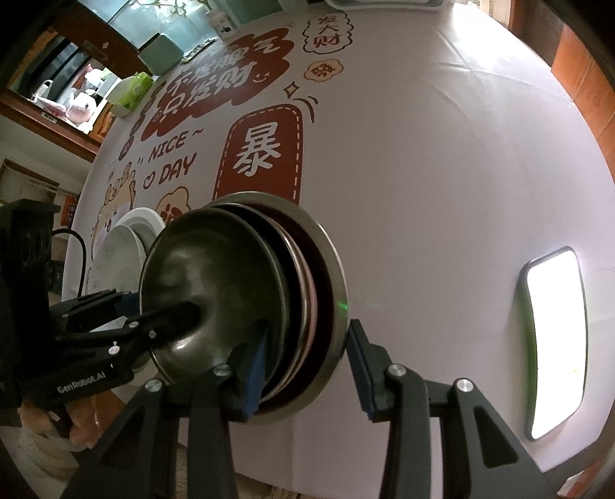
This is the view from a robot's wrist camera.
Relative to the camera, the point at (349, 213) sits at a depth of 18 cm.
Relative to the camera, the point at (252, 94) sits at a depth of 24 cm.
The distance between the lens and the point at (346, 123) is 19 cm.
